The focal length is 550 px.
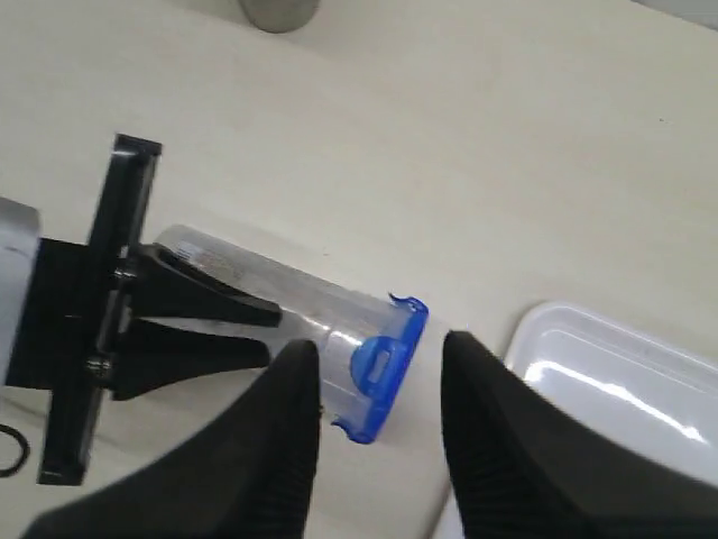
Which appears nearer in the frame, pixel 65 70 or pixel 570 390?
pixel 570 390

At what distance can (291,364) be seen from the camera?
100 mm

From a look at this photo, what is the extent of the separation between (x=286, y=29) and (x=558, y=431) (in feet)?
1.348

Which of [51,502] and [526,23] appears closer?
[51,502]

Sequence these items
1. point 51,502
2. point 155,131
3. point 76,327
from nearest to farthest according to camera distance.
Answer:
point 76,327 < point 51,502 < point 155,131

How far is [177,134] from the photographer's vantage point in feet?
1.370

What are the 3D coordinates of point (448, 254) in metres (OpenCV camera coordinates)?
(0.064, 0.004, 0.398)

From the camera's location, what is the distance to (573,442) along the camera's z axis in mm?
72

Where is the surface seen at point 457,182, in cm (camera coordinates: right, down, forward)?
(7.3, -4.9, 40.8)

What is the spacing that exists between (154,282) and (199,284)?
2.0 centimetres

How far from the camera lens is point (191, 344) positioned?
253mm

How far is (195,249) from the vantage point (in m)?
0.397

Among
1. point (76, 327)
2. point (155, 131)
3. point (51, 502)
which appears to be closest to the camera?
point (76, 327)

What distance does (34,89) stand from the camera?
426mm

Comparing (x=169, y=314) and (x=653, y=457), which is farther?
(x=653, y=457)

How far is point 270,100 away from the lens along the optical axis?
42.2cm

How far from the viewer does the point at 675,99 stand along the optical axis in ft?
1.375

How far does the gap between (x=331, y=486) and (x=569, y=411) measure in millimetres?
167

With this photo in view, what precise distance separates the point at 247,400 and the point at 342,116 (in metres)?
0.354

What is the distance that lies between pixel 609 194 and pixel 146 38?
37.0 centimetres

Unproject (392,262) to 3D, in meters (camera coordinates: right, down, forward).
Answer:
(0.024, 0.010, 0.397)

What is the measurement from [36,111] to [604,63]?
43.2 centimetres

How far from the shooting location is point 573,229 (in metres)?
0.401
